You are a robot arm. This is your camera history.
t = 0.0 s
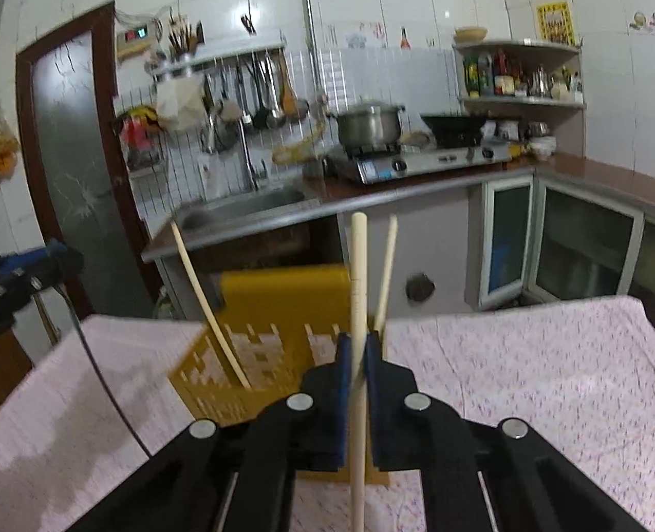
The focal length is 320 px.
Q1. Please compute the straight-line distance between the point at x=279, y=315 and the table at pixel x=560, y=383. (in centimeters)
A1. Approx. 29.2 cm.

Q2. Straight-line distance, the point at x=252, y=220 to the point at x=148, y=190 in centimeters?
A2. Approx. 75.2 cm.

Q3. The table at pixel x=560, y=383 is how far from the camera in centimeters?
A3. Approx. 24.7 cm.

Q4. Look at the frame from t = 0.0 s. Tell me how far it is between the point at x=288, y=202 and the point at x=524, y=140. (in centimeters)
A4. Approx. 131.3 cm.

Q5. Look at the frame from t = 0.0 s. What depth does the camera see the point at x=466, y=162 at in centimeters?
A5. Approx. 107.5 cm.

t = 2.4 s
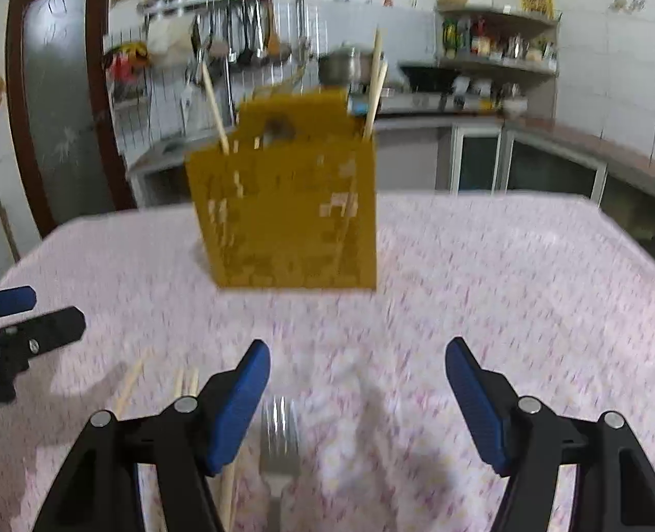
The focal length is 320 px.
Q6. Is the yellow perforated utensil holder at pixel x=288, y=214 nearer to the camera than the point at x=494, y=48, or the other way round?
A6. The yellow perforated utensil holder at pixel x=288, y=214.

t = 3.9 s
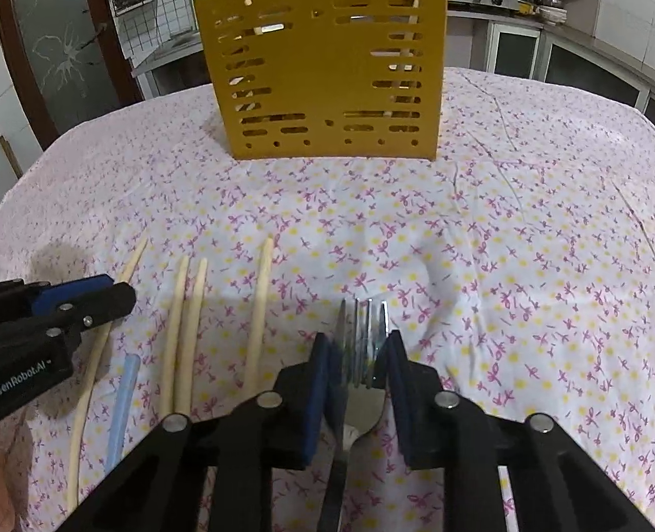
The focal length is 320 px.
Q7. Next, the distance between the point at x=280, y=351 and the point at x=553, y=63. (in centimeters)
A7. Approx. 149.7 cm.

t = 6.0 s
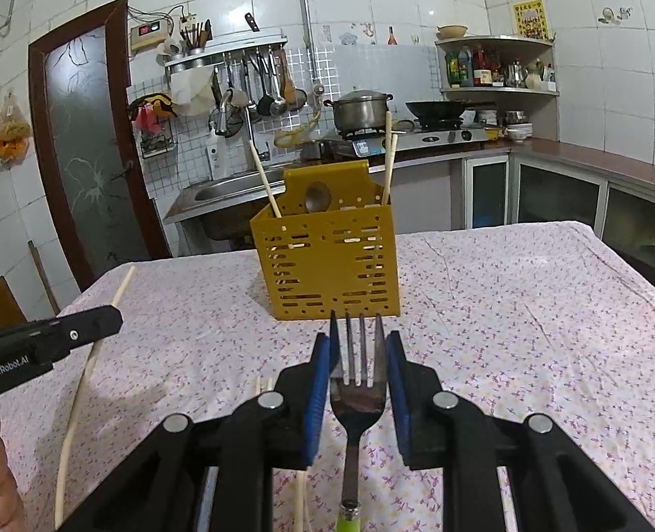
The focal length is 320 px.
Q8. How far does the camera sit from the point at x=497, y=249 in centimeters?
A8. Approx. 43.9 cm.

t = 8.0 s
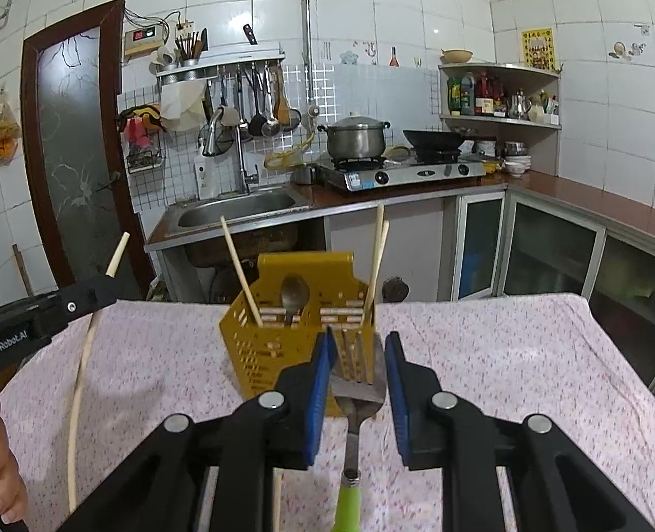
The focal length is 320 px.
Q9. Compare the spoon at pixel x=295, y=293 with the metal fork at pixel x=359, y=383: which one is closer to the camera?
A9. The metal fork.

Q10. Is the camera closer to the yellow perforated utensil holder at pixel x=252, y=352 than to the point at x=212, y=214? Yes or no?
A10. Yes.

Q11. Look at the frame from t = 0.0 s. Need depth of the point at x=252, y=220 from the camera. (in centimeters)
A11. Approx. 89.9 cm.

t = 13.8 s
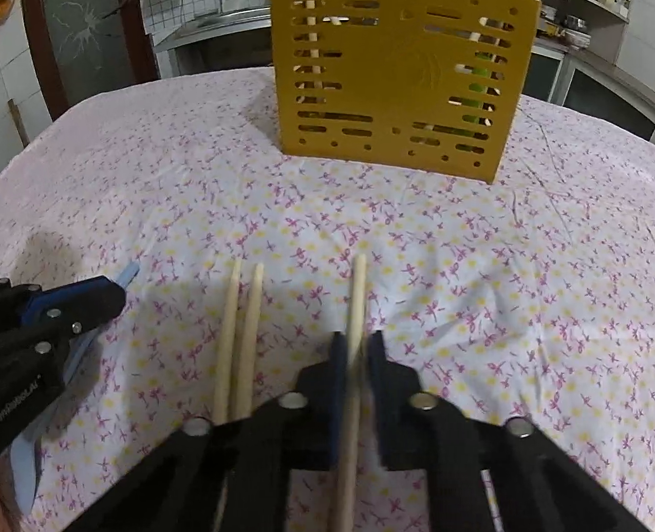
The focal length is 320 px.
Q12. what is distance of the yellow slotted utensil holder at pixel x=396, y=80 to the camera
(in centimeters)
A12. Approx. 15.6 cm.

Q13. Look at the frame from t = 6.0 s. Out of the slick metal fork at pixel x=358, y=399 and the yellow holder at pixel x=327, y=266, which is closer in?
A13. The slick metal fork.

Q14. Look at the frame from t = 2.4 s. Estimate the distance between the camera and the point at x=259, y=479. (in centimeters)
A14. Approx. 14.2 cm.

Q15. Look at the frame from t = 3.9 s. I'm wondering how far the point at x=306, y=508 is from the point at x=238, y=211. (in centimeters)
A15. Approx. 16.0 cm.

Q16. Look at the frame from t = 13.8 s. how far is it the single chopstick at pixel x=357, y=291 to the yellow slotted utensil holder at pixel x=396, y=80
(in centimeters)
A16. Approx. 12.1 cm.

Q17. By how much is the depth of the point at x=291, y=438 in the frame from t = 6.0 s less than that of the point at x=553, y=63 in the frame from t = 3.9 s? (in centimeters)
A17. 79.8 cm.

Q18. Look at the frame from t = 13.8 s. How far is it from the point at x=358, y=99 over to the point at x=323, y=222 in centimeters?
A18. Approx. 7.9 cm.

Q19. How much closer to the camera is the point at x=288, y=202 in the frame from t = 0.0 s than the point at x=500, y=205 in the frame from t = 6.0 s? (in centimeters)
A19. 25.6 cm.

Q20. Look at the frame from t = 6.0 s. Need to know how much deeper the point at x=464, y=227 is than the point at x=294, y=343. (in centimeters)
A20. Approx. 103.1 cm.

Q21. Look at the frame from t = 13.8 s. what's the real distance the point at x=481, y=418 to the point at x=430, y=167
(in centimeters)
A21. Approx. 15.8 cm.

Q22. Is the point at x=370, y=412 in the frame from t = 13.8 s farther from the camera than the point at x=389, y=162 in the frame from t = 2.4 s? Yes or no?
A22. No.

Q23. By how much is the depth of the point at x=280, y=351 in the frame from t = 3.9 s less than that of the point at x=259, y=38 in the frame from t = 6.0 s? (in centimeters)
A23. 105.9 cm.

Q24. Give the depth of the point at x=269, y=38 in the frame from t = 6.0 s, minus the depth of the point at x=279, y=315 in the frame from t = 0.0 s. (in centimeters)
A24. 94.2 cm.

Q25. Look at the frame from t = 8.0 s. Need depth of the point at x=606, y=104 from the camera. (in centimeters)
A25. Approx. 99.0 cm.

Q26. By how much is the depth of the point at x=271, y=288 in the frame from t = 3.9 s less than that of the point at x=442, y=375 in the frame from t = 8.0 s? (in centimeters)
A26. 21.2 cm.

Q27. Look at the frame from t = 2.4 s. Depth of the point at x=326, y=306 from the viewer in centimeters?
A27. Approx. 26.1 cm.

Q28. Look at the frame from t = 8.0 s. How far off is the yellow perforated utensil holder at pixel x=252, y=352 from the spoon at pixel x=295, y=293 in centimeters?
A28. Approx. 7.9 cm.

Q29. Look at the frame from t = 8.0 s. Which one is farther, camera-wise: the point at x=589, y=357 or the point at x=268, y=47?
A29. The point at x=268, y=47.

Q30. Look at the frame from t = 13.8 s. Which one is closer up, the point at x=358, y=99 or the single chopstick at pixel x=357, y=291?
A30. The single chopstick at pixel x=357, y=291.

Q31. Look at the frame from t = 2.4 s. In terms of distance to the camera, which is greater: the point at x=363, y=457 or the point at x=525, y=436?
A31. The point at x=363, y=457.

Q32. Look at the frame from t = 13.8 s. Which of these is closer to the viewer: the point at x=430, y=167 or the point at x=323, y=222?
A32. The point at x=323, y=222.

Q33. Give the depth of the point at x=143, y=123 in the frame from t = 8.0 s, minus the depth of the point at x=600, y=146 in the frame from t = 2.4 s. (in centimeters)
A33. 27.8 cm.

